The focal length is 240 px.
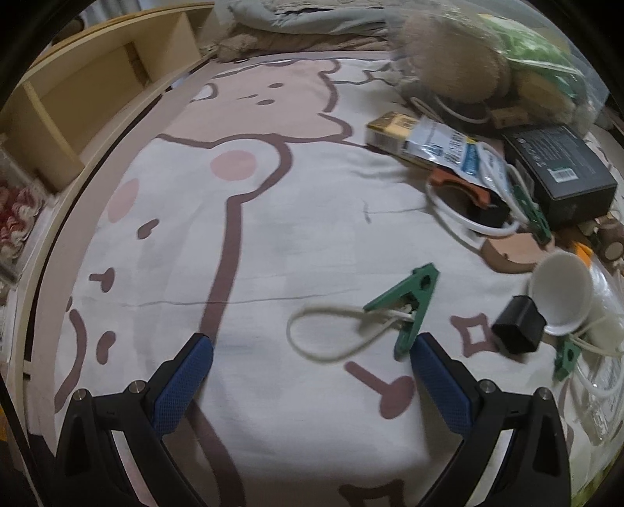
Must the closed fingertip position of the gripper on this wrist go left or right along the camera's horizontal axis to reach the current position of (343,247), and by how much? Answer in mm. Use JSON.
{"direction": "right", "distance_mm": 20}

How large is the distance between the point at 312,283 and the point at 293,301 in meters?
0.014

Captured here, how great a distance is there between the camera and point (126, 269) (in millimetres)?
135

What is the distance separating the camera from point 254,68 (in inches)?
13.01

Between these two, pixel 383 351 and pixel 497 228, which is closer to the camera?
pixel 383 351

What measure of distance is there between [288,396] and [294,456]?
2.9 cm

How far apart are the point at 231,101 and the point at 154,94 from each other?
0.374 m

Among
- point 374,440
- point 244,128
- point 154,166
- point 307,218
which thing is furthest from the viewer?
point 244,128

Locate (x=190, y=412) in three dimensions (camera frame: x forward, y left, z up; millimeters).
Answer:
(90, 58, -70)

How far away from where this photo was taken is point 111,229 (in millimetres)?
151

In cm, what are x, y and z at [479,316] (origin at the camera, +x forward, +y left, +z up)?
(10.9, -9.5, -2.7)

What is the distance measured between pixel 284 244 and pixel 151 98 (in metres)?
0.619

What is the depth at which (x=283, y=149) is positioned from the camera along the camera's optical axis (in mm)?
201

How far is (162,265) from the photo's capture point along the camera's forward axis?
0.138 m

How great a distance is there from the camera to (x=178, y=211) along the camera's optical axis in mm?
164

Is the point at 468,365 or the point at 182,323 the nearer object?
the point at 468,365

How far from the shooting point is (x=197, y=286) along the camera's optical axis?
0.426 feet

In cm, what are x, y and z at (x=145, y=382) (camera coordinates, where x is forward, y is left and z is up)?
(6.5, 6.0, -4.2)

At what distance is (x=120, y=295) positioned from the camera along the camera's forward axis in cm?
12.5

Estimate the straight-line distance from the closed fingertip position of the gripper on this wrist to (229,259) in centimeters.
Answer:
6.4

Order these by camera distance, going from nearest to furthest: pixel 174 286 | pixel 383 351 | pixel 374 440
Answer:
pixel 374 440 < pixel 383 351 < pixel 174 286

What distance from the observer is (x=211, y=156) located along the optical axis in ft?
0.651

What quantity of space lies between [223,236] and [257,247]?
27 millimetres

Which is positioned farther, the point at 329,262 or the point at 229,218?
the point at 229,218

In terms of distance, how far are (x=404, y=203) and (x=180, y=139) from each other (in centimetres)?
24.2

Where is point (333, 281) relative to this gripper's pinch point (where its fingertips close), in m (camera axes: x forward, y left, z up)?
(0.000, -0.013, 0.027)

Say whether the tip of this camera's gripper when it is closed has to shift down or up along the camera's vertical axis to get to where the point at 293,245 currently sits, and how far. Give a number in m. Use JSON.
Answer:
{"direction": "up", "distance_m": 0.048}
